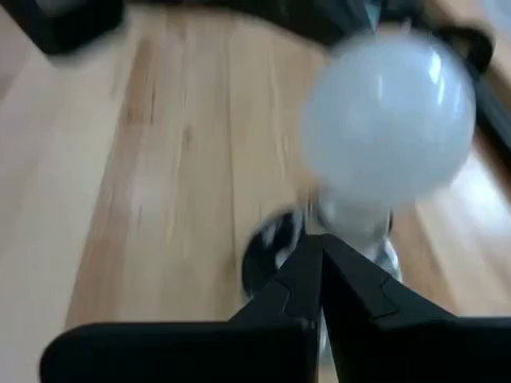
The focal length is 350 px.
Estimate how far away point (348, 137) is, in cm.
11.7
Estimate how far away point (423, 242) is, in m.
0.249
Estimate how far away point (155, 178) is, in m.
0.251
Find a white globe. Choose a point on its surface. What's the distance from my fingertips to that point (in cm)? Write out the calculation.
Where the fingertips would meet: at (327, 248), depth ≈ 10.9 cm
White globe: at (389, 112), depth ≈ 11.1 cm
Forward = object depth - fingertip depth = 11.1 - 10.9 = 0.2 cm
Right of the fingertips ≈ 2.0 cm
Down from the fingertips ≈ -4.3 cm
Total distance = √(forward² + right² + down²) = √(0.2² + 2.0² + (-4.3)²) = 4.7 cm
